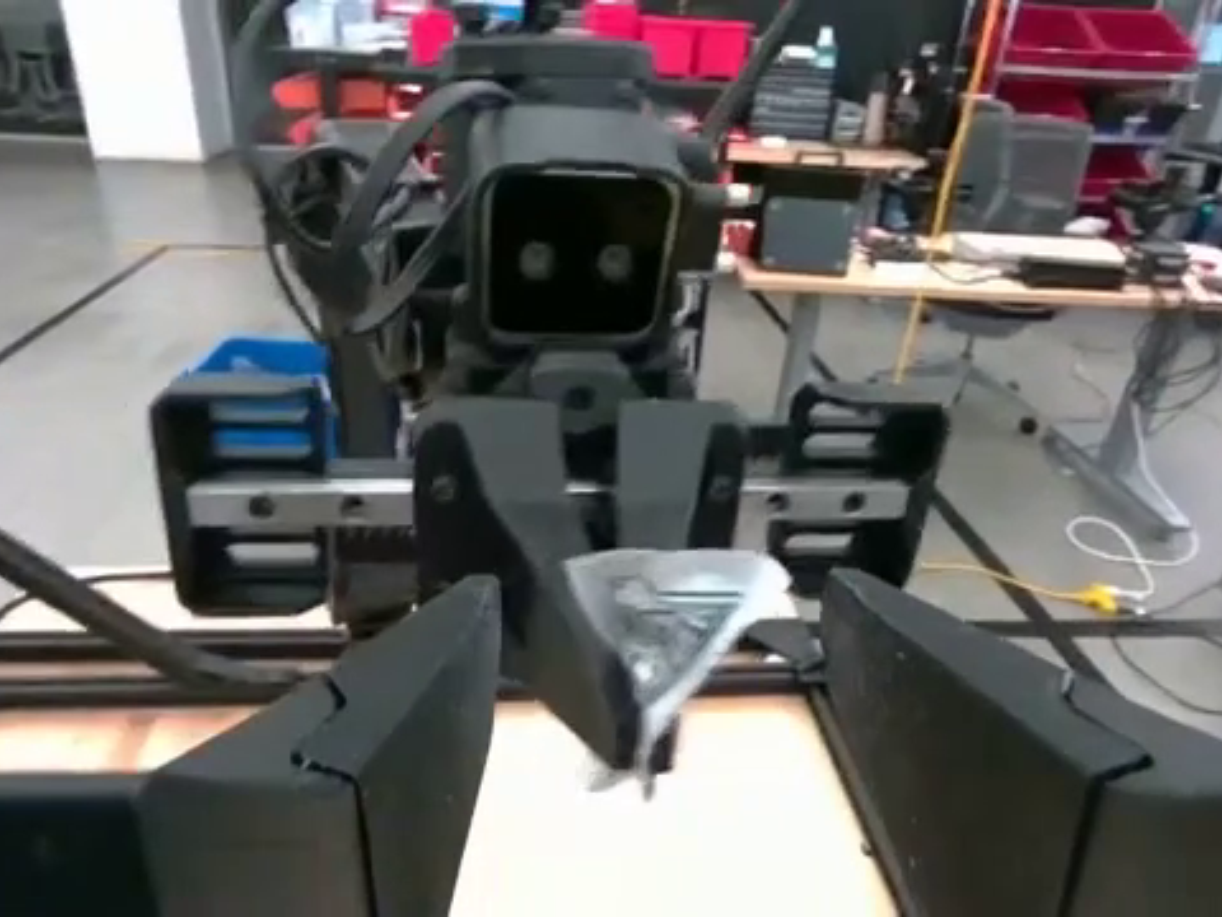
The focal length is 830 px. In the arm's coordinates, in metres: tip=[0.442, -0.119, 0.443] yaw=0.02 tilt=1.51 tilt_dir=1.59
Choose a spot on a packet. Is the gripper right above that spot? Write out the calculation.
Packet: pixel (658, 620)
Where the gripper would land: (639, 777)
Gap right in the picture: about 0.003 m
Gap up in the picture: about 0.024 m
Picture right, in the arm's axes = (cos(yaw), sin(yaw)) = (cos(0.02), sin(0.02)) = (1.000, 0.020)
Picture up, in the arm's axes = (-sin(yaw), cos(yaw)) = (-0.020, 1.000)
Move = gap right * picture right + gap up * picture up = 0.003 * (1.000, 0.020) + 0.024 * (-0.020, 1.000) = (0.003, 0.024) m
Target = tip + move = (0.442, -0.119) + (0.003, 0.024) = (0.445, -0.095) m
Length of the move = sqrt(0.003^2 + 0.024^2) = 0.024 m
Lined up (within 0.02 m)? 0.024 >= 0.02, so no
